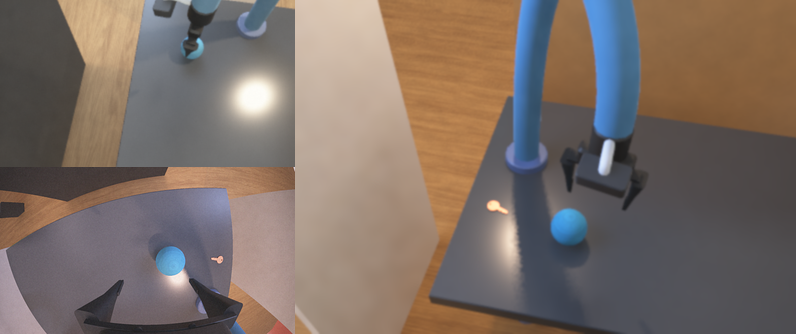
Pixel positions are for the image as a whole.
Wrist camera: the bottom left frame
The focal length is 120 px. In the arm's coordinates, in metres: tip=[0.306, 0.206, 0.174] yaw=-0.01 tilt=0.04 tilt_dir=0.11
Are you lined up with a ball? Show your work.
Ball: at (170, 260)
Where the gripper would land: (150, 253)
Error right in the picture ~ 0.036 m
Error up in the picture ~ -0.001 m
Picture right, in the arm's axes = (cos(yaw), sin(yaw)) = (cos(-0.01), sin(-0.01)) = (1.000, -0.010)
Picture up, in the arm's axes = (-sin(yaw), cos(yaw)) = (0.010, 1.000)
Move = error right * picture right + error up * picture up = 0.036 * (1.000, -0.010) + (-0.001) * (0.010, 1.000) = (0.036, -0.001) m
Goal = tip + move = (0.306, 0.206) + (0.036, -0.001) = (0.342, 0.205) m
Distance to move = sqrt(0.036**2 + (-0.001)**2) = 0.036 m
Lined up (within 0.02 m)? 0.036 >= 0.02, so no
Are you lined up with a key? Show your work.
Key: at (218, 259)
Where the gripper would land: (150, 253)
Error right in the picture ~ 0.196 m
Error up in the picture ~ -0.024 m
Picture right, in the arm's axes = (cos(yaw), sin(yaw)) = (cos(-0.01), sin(-0.01)) = (1.000, -0.010)
Picture up, in the arm's axes = (-sin(yaw), cos(yaw)) = (0.010, 1.000)
Move = error right * picture right + error up * picture up = 0.196 * (1.000, -0.010) + (-0.024) * (0.010, 1.000) = (0.196, -0.026) m
Goal = tip + move = (0.306, 0.206) + (0.196, -0.026) = (0.502, 0.180) m
Distance to move = sqrt(0.196**2 + (-0.026)**2) = 0.198 m
Lined up (within 0.02 m)? 0.198 >= 0.02, so no
